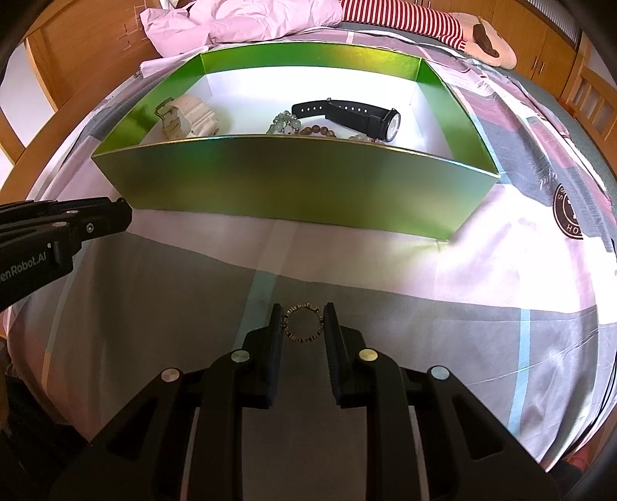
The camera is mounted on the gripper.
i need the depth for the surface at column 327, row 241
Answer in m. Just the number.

0.160

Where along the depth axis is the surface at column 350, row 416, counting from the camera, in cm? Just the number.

10.9

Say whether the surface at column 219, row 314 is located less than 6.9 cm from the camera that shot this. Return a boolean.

False

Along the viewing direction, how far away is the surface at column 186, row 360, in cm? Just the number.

12.5

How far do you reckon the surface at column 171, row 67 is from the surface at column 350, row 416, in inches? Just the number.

22.6

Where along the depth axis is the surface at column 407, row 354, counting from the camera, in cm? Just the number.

12.4

